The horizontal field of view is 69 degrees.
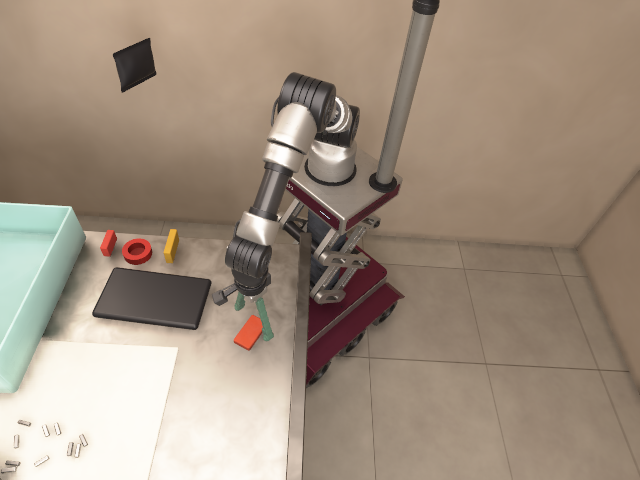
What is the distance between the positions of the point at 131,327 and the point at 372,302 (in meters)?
1.143

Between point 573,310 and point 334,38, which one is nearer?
point 334,38

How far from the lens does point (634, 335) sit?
2182 millimetres

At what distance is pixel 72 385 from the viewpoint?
1091 mm

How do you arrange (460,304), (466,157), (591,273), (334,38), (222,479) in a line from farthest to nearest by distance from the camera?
(591,273) > (460,304) > (466,157) > (334,38) > (222,479)

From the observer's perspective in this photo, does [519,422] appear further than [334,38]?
Yes

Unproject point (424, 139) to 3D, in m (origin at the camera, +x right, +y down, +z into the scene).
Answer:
(0.476, -0.458, 2.106)

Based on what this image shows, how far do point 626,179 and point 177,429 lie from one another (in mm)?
2314

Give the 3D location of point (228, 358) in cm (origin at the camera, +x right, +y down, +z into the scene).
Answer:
(-23.2, 30.0, 117.3)

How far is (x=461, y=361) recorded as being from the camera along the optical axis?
2.159m

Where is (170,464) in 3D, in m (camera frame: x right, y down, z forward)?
(-0.325, 0.488, 1.005)

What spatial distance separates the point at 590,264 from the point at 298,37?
197.2 centimetres

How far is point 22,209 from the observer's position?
1.281m

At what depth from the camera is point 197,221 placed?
255.7 cm

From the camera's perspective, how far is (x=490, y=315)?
2337 millimetres

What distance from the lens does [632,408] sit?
2.080 m

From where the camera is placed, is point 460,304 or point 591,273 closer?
point 460,304

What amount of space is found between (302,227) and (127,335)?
2.706ft

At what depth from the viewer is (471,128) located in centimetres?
205.5

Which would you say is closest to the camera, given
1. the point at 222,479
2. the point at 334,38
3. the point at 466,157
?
the point at 222,479

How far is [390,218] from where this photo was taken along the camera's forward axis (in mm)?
2513

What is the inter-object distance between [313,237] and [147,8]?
3.374 feet

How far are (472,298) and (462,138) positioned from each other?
83.2 centimetres
